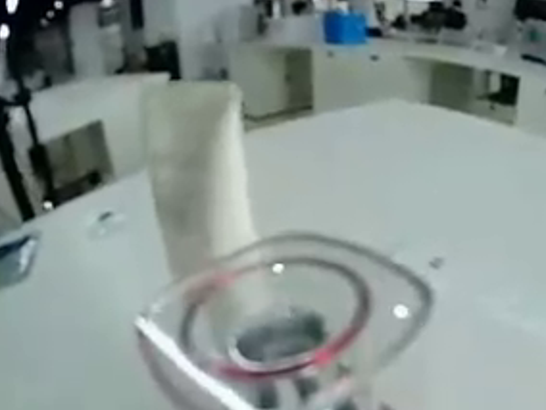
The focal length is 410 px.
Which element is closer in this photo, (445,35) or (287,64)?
(287,64)

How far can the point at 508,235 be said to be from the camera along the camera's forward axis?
36.1 centimetres

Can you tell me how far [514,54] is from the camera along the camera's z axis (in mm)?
2738

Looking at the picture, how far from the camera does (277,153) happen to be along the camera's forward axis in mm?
627

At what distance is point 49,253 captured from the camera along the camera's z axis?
43.5 centimetres

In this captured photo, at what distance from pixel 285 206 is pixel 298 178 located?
85 mm

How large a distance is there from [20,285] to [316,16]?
10.233 ft

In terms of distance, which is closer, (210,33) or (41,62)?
(210,33)

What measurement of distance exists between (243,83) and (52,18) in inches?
129.47

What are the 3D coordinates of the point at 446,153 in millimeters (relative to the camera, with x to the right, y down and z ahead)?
(265, -90, 584)

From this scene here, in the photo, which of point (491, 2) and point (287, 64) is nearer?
point (287, 64)

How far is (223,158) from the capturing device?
11.9 centimetres

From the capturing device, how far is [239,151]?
119mm

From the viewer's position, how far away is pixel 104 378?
251mm

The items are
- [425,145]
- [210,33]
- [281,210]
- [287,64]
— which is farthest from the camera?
[210,33]

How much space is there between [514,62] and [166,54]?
139.45 inches

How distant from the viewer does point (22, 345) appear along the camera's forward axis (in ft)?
0.958

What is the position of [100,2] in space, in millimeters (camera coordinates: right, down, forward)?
(-2431, -2905, 4743)

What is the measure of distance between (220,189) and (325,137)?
57.9 cm

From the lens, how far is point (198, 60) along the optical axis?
4264mm

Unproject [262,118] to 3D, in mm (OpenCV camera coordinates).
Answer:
(-110, -808, 3690)

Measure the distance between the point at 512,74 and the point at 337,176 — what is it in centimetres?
181.3

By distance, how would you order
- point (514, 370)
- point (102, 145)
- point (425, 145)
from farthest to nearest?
1. point (102, 145)
2. point (425, 145)
3. point (514, 370)
